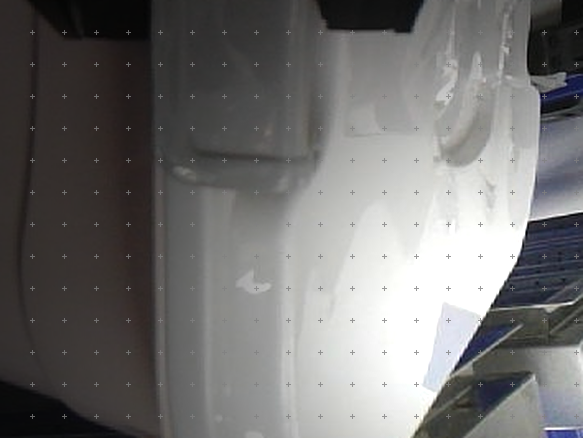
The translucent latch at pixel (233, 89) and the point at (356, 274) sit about 2 inches from each other.
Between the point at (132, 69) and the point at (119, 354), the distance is 2 inches.
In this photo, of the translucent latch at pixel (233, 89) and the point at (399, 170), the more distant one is the point at (399, 170).
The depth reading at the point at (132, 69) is 5 inches.
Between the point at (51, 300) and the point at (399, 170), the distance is 3 inches.
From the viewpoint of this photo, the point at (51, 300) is 5 inches away.
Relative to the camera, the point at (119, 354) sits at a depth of 5 inches.
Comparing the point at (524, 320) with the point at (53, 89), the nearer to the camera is the point at (53, 89).
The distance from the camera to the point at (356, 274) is 6 inches.
